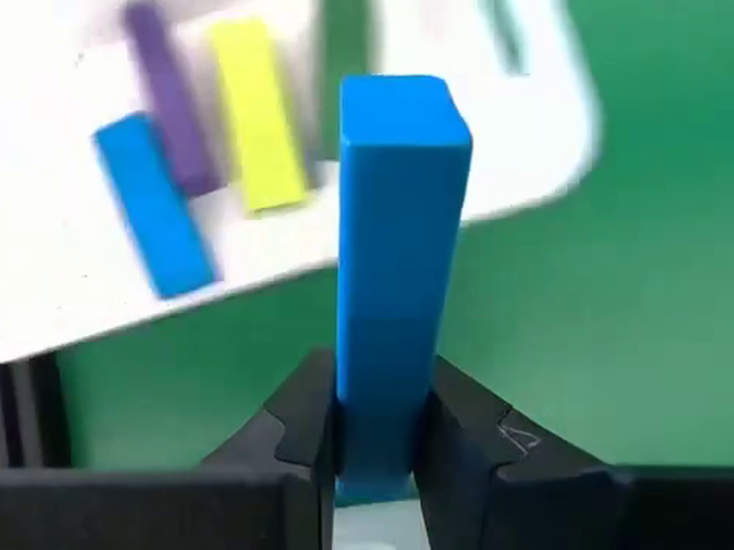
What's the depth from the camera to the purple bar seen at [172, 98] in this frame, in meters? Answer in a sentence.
In camera coordinates, the purple bar seen at [172, 98] has a depth of 0.204 m.

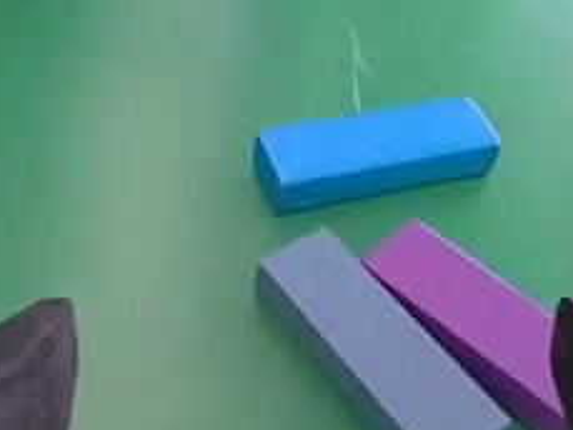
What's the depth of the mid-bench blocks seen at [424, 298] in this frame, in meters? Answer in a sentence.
In camera coordinates, the mid-bench blocks seen at [424, 298] has a depth of 0.218 m.

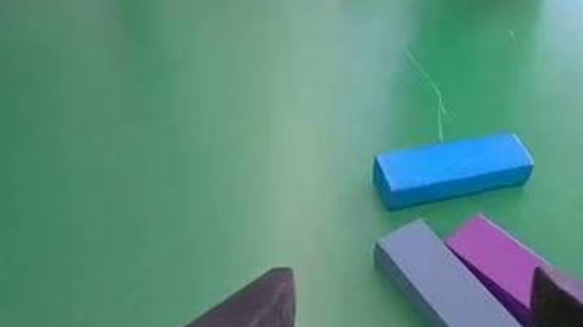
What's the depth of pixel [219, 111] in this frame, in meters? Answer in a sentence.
In camera coordinates, pixel [219, 111] has a depth of 0.305 m.

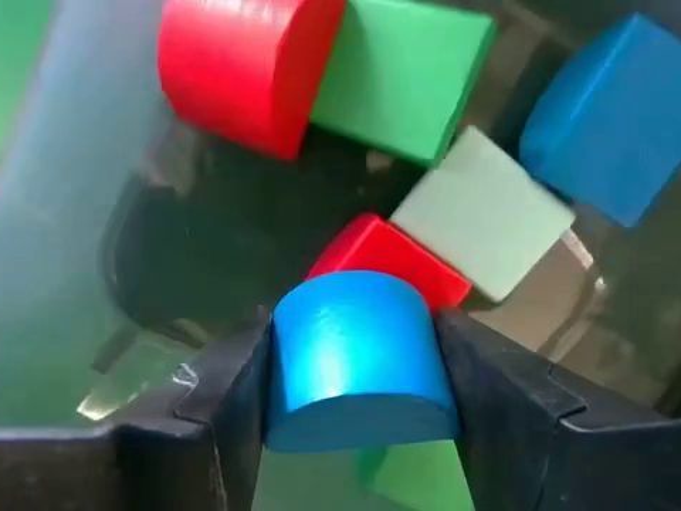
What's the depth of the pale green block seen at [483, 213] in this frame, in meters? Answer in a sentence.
In camera coordinates, the pale green block seen at [483, 213] has a depth of 0.113 m.

